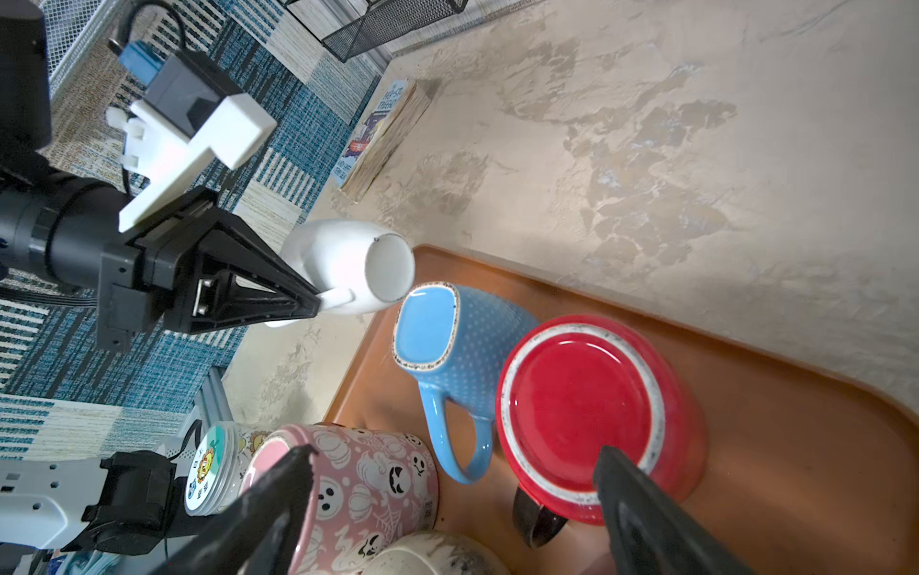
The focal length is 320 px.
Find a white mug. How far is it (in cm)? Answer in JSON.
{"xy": [349, 256], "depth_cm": 23.9}
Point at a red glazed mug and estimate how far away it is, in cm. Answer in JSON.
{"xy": [591, 390], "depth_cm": 14.1}
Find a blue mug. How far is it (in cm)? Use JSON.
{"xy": [461, 330], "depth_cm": 17.4}
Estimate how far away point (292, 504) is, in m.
0.084
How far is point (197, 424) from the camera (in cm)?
46.5
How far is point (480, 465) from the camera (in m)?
0.221
